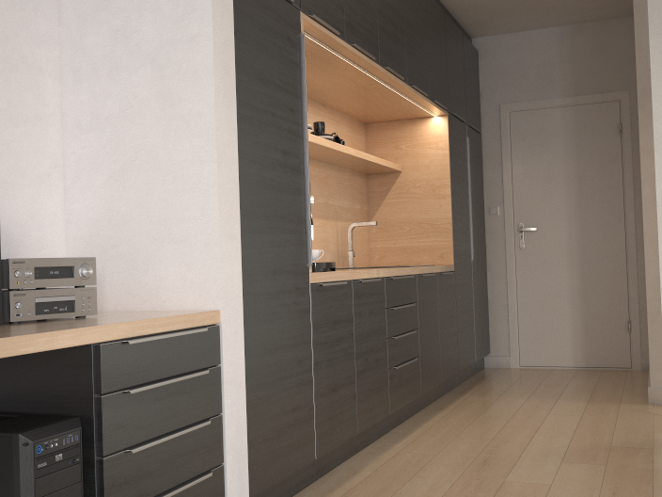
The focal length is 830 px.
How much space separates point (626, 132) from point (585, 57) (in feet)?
2.19

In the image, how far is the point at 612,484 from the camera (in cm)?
328

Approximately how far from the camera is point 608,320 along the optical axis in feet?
21.5

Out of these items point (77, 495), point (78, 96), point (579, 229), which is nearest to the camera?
point (77, 495)

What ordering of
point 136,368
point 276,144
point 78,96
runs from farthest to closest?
1. point 276,144
2. point 78,96
3. point 136,368

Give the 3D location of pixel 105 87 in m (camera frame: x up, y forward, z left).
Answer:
(0.54, 2.76, 0.76)

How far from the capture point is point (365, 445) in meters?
4.01

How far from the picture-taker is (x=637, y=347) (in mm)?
6483

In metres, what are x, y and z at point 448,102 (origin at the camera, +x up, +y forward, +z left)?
(1.00, 5.78, -0.80)

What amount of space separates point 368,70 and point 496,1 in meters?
2.09

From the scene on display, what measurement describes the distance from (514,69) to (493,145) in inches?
24.8

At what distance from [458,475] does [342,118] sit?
109 inches

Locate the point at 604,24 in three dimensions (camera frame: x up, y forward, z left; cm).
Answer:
(174, 658, -211)

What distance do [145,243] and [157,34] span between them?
26.9 inches

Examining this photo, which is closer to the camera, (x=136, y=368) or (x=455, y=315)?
(x=136, y=368)

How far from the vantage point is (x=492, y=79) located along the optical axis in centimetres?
688

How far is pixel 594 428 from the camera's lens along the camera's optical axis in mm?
4331

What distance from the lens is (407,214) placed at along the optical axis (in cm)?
586

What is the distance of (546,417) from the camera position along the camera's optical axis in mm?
4666

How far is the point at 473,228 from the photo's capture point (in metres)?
6.43

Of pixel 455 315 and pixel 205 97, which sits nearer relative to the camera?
pixel 205 97

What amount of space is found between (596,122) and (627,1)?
93 cm

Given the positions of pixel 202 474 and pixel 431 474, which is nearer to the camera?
pixel 202 474
